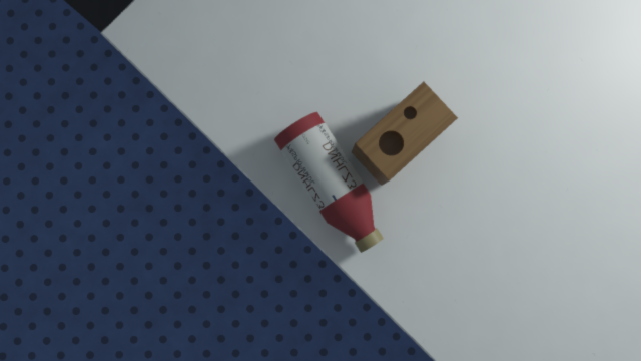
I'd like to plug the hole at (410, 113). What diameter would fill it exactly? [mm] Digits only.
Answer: 14
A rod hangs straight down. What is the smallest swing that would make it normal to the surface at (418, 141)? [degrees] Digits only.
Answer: 0
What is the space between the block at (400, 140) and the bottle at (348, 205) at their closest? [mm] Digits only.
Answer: 10
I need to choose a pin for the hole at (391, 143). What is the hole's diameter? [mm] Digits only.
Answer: 26
